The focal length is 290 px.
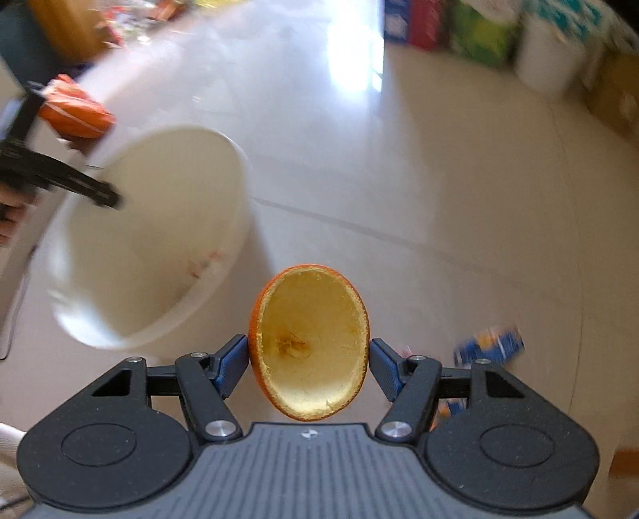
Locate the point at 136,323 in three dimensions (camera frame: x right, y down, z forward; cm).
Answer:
(-25.0, 7.3, 37.3)

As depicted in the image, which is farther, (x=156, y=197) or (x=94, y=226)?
(x=156, y=197)

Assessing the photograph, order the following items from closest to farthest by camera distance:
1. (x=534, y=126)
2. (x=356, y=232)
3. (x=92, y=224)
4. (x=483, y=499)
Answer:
(x=483, y=499) < (x=92, y=224) < (x=356, y=232) < (x=534, y=126)

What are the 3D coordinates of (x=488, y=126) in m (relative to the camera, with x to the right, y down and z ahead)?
(0.459, -0.381, 0.615)

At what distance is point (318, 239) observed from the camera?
1.689ft

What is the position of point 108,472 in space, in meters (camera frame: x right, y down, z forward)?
(-0.038, 0.037, 0.037)

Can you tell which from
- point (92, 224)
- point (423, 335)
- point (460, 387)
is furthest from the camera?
point (423, 335)

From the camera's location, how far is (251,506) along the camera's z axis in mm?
37

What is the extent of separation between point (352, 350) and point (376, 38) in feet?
3.904

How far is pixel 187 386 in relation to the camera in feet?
0.244

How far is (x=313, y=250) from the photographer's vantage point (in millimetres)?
506

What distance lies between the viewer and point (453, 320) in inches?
17.22

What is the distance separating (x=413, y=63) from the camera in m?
0.758

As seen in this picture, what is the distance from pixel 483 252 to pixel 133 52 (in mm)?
1913

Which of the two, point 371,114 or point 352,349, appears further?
point 371,114

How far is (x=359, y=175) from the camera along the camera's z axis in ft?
1.857

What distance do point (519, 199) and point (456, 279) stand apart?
0.270 metres

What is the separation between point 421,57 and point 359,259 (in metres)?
0.819

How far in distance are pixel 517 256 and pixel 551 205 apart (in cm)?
20.1

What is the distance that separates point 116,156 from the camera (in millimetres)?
296

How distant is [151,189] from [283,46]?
88.4 centimetres

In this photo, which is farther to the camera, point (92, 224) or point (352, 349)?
point (92, 224)

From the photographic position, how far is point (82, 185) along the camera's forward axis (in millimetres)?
254
